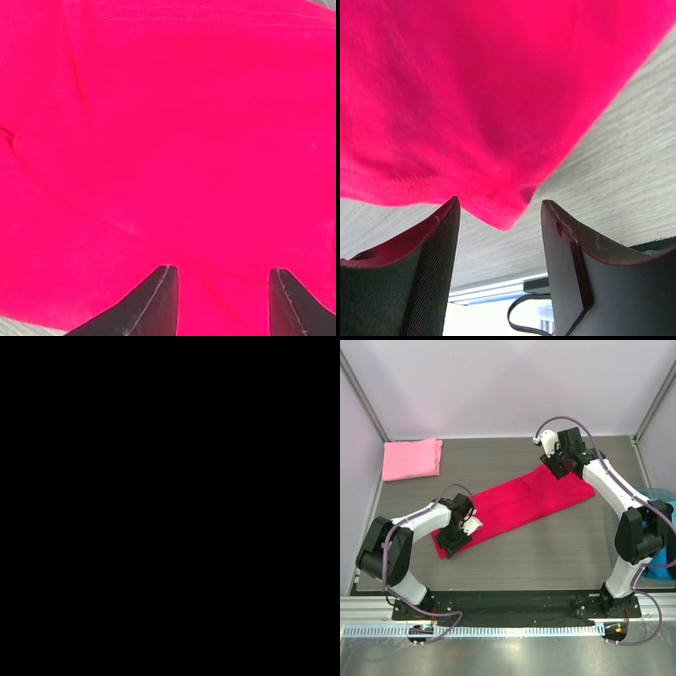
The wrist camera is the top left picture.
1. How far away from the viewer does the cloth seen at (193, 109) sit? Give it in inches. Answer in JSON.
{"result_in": 11.3}
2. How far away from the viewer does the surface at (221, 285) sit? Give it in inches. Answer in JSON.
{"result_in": 11.9}
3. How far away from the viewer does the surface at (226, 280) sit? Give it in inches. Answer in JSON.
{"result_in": 11.9}
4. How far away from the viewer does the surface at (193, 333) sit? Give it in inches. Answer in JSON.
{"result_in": 11.9}
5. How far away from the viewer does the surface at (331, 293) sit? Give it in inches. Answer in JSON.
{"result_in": 12.3}
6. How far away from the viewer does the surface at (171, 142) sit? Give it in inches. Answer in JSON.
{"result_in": 11.4}
